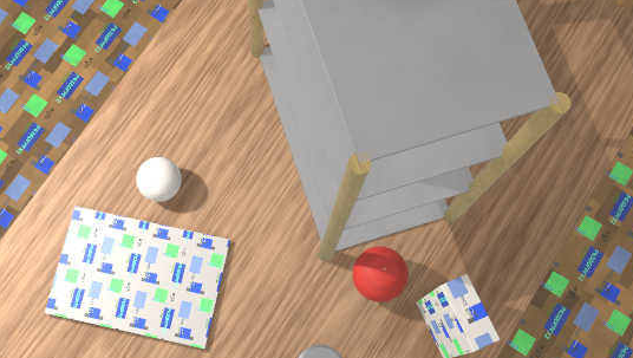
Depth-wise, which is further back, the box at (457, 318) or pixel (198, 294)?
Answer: Pixel (198, 294)
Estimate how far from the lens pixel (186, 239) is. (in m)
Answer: 1.179m
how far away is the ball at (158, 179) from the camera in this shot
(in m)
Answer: 1.144m
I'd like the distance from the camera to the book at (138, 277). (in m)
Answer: 1.159m
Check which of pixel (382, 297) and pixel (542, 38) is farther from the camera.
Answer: Pixel (542, 38)
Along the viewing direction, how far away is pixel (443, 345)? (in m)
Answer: 1.129m
